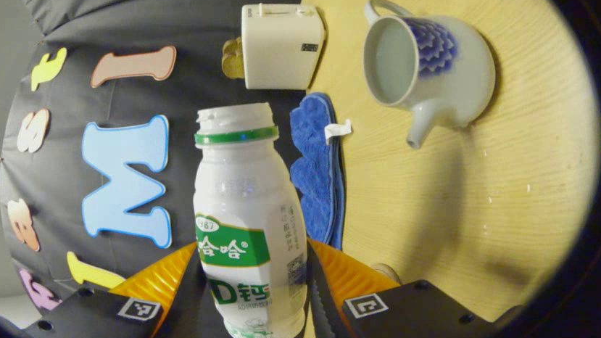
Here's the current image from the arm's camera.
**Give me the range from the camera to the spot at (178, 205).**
approx. 0.553 meters

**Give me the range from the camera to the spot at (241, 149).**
approx. 0.092 meters

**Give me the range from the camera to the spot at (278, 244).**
approx. 0.098 meters

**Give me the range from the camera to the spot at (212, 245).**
approx. 0.092 meters

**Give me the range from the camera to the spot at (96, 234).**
approx. 0.483 meters

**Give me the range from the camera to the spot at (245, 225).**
approx. 0.089 meters

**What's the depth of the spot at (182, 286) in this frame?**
approx. 0.083 meters

